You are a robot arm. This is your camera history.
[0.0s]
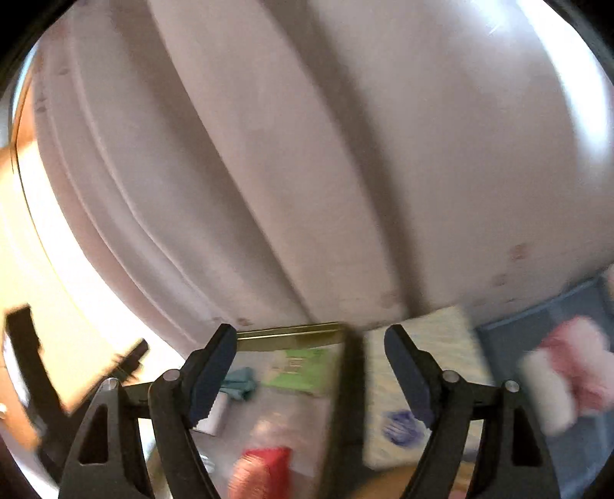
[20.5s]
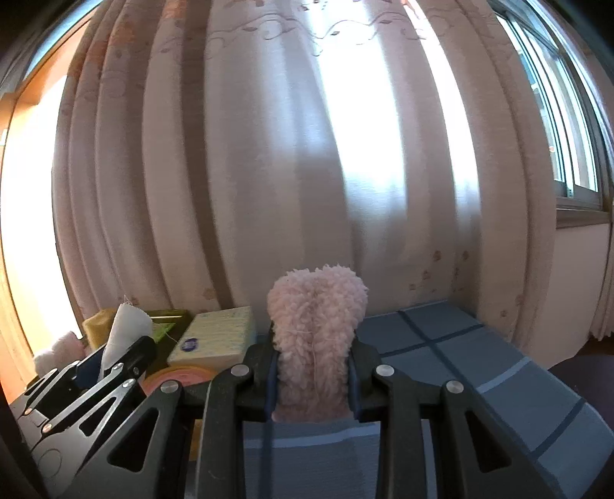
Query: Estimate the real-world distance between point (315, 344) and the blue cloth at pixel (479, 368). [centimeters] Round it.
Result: about 24 cm
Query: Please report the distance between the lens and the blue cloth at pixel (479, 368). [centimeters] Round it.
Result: about 20 cm
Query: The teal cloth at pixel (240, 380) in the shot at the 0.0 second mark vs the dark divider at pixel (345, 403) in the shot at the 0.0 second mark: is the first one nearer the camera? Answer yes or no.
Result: no
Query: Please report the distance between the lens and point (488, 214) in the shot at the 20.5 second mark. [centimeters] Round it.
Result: about 25 cm
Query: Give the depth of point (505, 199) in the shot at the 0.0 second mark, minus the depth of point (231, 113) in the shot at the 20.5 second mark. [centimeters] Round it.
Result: -14 cm
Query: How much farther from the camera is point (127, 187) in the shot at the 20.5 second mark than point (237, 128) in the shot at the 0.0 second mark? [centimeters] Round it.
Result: 15 cm
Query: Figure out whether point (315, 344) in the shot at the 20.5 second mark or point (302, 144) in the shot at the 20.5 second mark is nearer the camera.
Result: point (315, 344) in the shot at the 20.5 second mark
